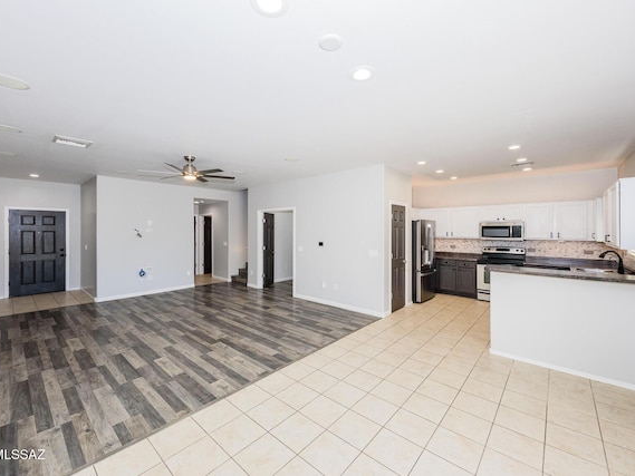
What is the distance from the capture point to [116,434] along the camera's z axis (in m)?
2.16

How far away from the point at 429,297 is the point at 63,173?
27.0 feet

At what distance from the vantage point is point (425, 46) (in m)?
1.91

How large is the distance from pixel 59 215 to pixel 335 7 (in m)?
8.59

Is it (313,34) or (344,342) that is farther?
(344,342)

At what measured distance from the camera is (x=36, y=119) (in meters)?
2.97

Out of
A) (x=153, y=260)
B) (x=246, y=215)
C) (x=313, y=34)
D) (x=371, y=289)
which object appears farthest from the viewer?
(x=246, y=215)

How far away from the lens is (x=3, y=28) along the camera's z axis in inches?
63.9

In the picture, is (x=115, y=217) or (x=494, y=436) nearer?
(x=494, y=436)

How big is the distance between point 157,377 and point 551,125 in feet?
17.0

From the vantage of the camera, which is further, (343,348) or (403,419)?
(343,348)

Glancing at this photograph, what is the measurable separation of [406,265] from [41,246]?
28.4ft

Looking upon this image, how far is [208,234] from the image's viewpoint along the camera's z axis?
9523 mm

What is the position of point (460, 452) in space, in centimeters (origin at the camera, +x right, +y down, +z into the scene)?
(102, 154, 211)

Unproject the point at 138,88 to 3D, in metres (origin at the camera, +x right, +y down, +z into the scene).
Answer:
(-1.52, -1.27, 2.36)

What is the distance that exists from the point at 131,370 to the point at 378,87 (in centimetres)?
387

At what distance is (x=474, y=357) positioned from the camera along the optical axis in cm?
366

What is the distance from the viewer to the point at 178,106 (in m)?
2.73

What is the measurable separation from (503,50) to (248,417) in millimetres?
3350

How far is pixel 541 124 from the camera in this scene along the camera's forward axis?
3339mm

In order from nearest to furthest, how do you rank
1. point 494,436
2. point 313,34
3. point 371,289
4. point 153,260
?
point 313,34
point 494,436
point 371,289
point 153,260

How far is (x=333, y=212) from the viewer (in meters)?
5.91

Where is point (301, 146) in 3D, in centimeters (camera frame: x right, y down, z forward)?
(-23, -129, 406)
